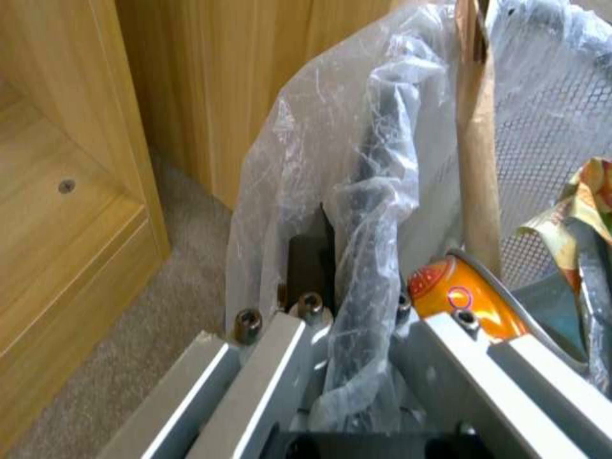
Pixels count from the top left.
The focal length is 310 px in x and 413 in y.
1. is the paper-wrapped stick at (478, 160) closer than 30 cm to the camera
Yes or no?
yes
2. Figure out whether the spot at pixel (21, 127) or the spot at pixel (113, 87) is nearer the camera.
spot at pixel (113, 87)
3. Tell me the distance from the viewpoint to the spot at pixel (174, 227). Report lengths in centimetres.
42.6
